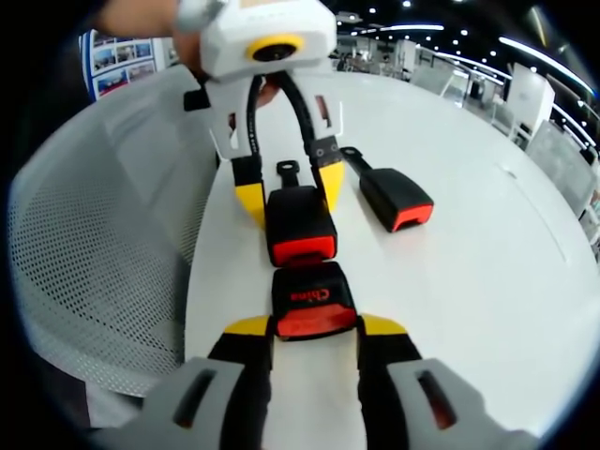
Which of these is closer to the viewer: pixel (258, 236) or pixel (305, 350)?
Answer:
Pixel (305, 350)
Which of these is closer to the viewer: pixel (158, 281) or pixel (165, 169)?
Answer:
Pixel (158, 281)
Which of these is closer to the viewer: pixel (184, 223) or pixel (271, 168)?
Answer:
Pixel (184, 223)
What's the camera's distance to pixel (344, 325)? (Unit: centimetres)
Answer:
About 10.6cm
